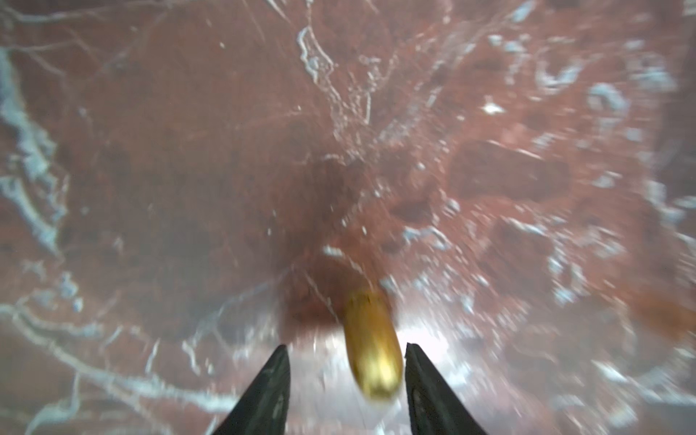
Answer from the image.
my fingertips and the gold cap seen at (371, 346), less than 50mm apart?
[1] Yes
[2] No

[1]

